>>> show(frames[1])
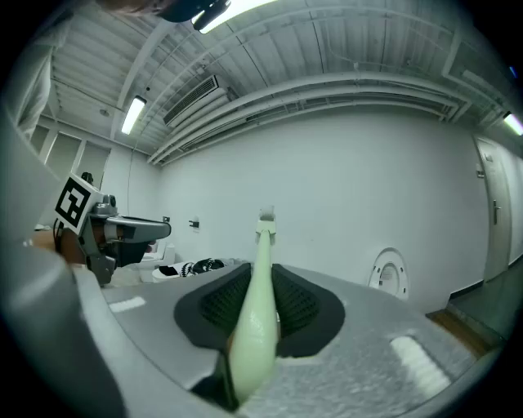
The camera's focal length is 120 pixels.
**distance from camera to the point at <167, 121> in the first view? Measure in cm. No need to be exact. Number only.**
144

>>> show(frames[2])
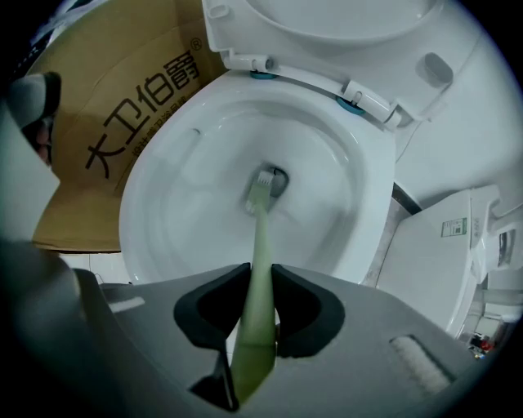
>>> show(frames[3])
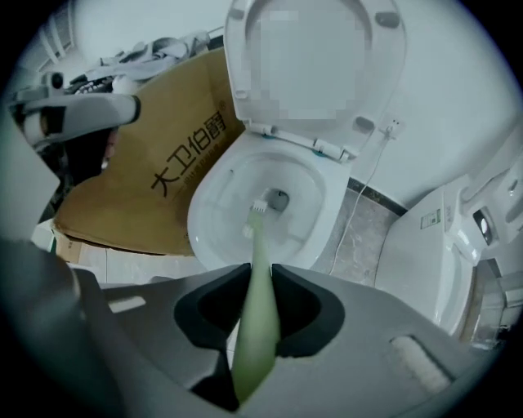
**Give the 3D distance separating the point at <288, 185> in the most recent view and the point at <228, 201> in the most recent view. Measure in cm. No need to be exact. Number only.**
22

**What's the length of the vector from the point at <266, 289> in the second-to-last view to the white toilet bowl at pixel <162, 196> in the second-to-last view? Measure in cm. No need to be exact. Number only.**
22

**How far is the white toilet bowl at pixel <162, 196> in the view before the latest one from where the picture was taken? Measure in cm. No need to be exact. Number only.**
18

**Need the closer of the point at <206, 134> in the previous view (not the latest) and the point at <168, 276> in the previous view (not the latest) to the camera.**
point at <168, 276> in the previous view (not the latest)

